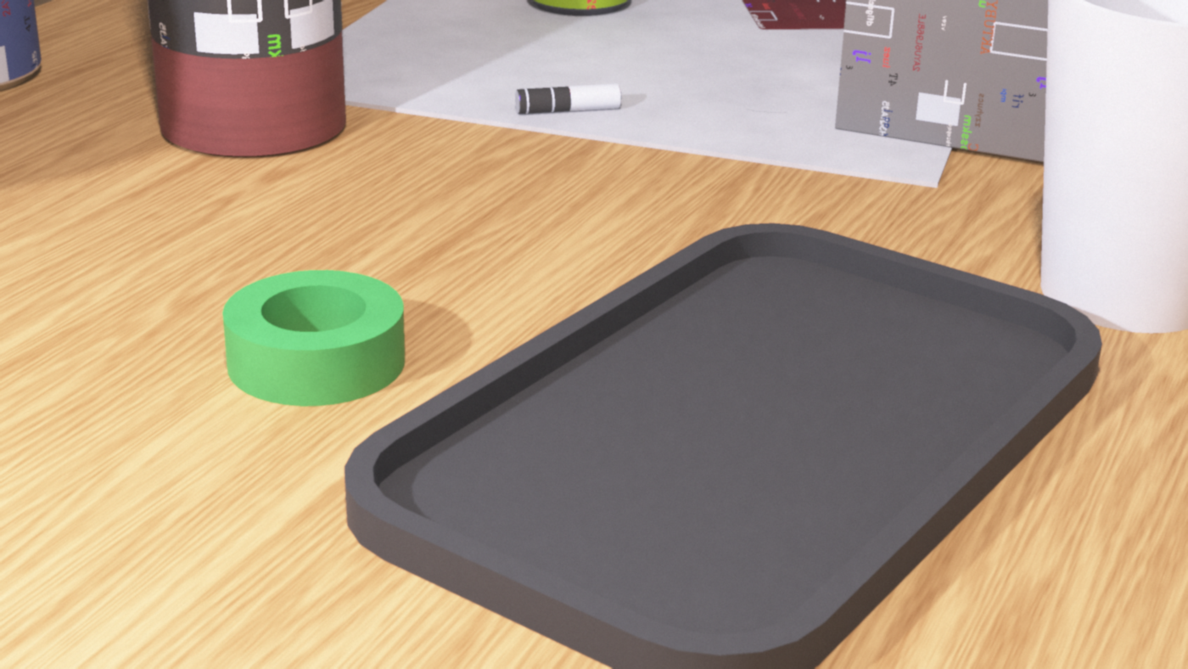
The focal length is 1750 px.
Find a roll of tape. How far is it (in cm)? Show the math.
Location: (314, 356)
Opposite edges: (225, 341), (404, 334)
Span in pixels = √((404 - 225)² + (341 - 334)²) = 179 px
True span ≈ 5.3 cm
Distance from the camera = focal length × true span / span in pixels = 1750 × 5.3 / 179 = 51.8 cm
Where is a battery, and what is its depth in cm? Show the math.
Location: (568, 98)
Opposite edges: (515, 101), (621, 95)
Span in pixels = √((621 - 515)² + (101 - 95)²) = 106 px
True span ≈ 4.6 cm
Distance from the camera = focal length × true span / span in pixels = 1750 × 4.6 / 106 = 75.9 cm
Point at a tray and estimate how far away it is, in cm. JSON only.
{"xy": [724, 449], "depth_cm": 50.0}
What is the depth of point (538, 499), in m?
0.474
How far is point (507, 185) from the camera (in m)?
0.677
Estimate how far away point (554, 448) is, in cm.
49.8
